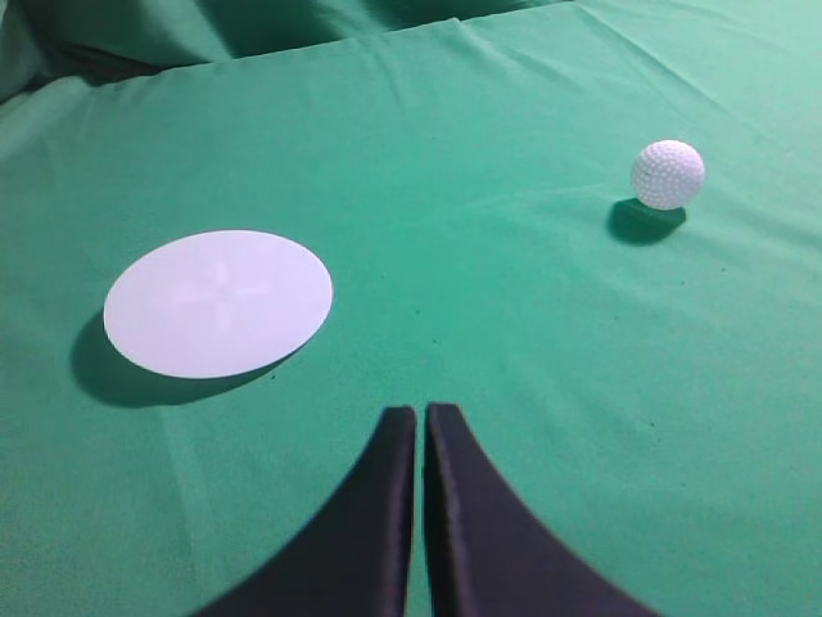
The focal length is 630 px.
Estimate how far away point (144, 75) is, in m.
0.655
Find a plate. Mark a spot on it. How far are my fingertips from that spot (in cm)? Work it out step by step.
Where the fingertips would meet: pixel (422, 453), depth ≈ 12.0 cm
Plate: pixel (216, 305), depth ≈ 33.6 cm
Ahead = object depth - fingertip depth = 33.6 - 12.0 = 21.6 cm
Right of the fingertips ≈ -10.6 cm
Down from the fingertips ≈ -2.2 cm
Distance = sqrt(ahead^2 + right^2 + down^2) = sqrt(21.6^2 + (-10.6)^2 + (-2.2)^2) = 24.2 cm
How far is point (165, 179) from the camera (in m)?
0.469
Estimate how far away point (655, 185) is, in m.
0.354
